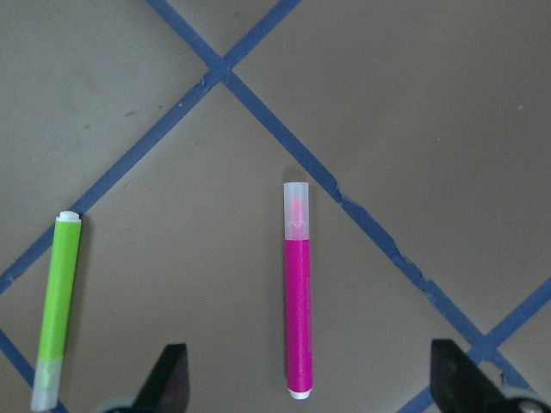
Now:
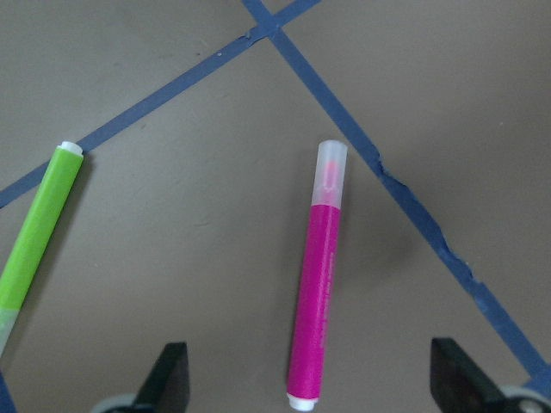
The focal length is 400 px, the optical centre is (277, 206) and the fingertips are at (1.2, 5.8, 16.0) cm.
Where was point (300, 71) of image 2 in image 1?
[256, 112]
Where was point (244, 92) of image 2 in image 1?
[211, 139]
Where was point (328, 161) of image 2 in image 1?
[293, 200]
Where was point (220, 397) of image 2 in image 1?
[236, 395]
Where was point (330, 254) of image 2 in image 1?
[306, 278]
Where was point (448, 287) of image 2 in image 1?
[404, 287]
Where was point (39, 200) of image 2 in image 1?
[55, 270]
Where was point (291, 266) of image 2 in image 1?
[275, 288]
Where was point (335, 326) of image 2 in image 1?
[318, 331]
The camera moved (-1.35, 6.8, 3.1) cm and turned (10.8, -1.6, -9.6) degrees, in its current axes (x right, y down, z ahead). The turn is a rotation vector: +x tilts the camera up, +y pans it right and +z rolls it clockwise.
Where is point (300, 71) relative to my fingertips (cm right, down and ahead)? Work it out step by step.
Match in image 1: (256, 112)
Lens distortion: small
Without the rotation = (256, 112) rotated by (-10.8, 1.6, 9.6) degrees = (277, 188)
Disparity in y = 188 - 71 = 117 px
Pixels from centre = 188 - 206 = -18 px
Depth = (focal length × move down - pixels from centre × move ahead) / disparity = (400 × 6.8 - (-18) × 3.1) / 117 = (2720 - (-55.8)) / 117 = 2775.8 / 117 = 23.7 cm
Right of the camera = (x - centre x) × depth / focal length = (300 - 277) × 23.7 / 400 = 1.4 cm
Down from the camera = (y - centre y) × depth / focal length = (71 - 206) × 23.7 / 400 = -8.0 cm
Offset = (right, down, depth) - fingertips = (1.4, -8.0, 23.7) - (1.2, 5.8, 16.0) = (0.2, -13.8, 7.7) cm
Would the fingertips close on that exact spot? no
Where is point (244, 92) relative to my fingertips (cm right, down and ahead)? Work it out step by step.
Match in image 1: (211, 139)
Lens distortion: small
Without the rotation = (211, 139) rotated by (-10.8, 1.6, 9.6) degrees = (229, 206)
Disparity in y = 206 - 92 = 114 px
Pixels from centre = 206 - 206 = 0 px
Depth = (focal length × move down - pixels from centre × move ahead) / disparity = (400 × 6.8 - 0 × 3.1) / 114 = (2720 - 0) / 114 = 2720 / 114 = 23.9 cm
Right of the camera = (x - centre x) × depth / focal length = (244 - 277) × 23.9 / 400 = -2.0 cm
Down from the camera = (y - centre y) × depth / focal length = (92 - 206) × 23.9 / 400 = -6.8 cm
Offset = (right, down, depth) - fingertips = (-2.0, -6.8, 23.9) - (1.2, 5.8, 16.0) = (-3.2, -12.6, 7.9) cm
Would the fingertips close on that exact spot? no
